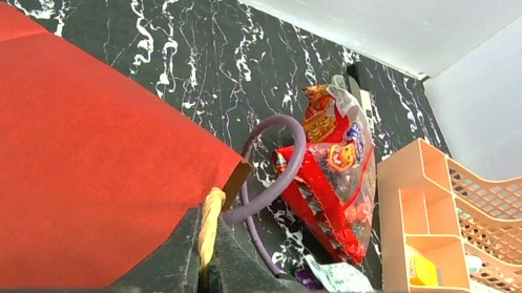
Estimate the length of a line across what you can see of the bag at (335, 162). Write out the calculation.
Actual span ≈ 20.0 cm
Endpoints: (321, 242), (349, 92)
Span in pixels = √((349 − 321)² + (242 − 92)²) = 153 px
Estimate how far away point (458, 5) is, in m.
0.842
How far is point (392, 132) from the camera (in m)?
0.806
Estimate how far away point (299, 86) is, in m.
0.721
